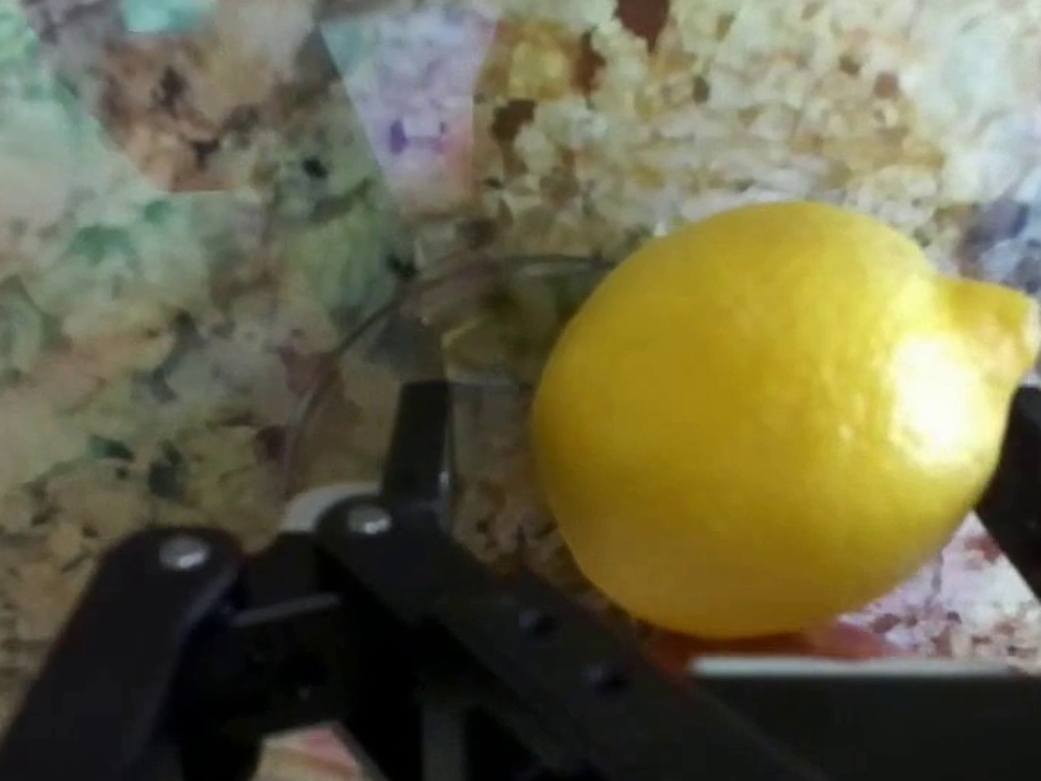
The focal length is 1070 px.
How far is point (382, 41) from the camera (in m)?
0.16
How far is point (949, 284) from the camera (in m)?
0.14
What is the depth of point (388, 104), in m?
0.17
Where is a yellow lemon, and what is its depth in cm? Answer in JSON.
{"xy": [766, 416], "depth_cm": 13.4}
